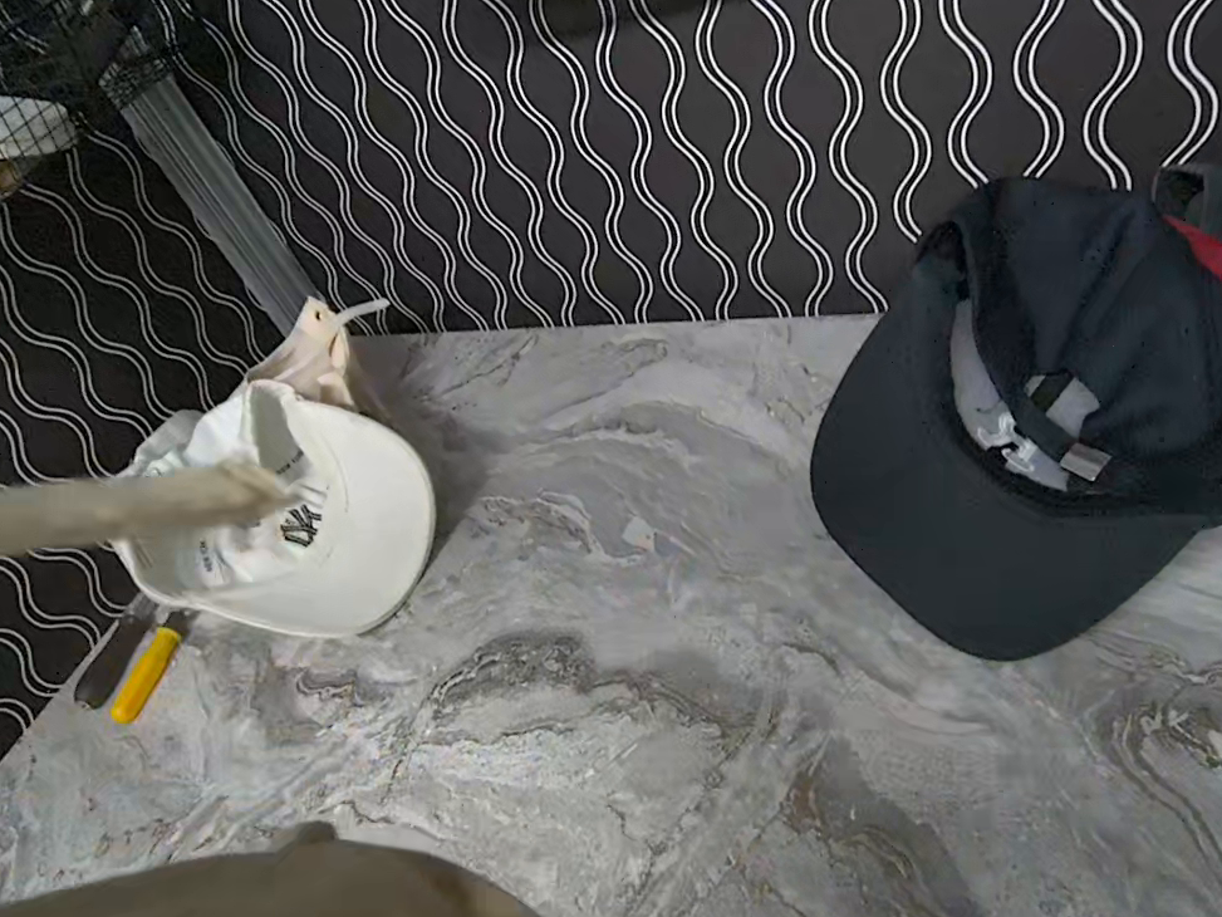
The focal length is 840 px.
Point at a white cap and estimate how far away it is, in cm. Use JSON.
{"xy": [319, 569], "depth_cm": 65.2}
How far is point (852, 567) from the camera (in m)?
0.515
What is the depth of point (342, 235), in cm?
84.8
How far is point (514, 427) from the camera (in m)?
0.714
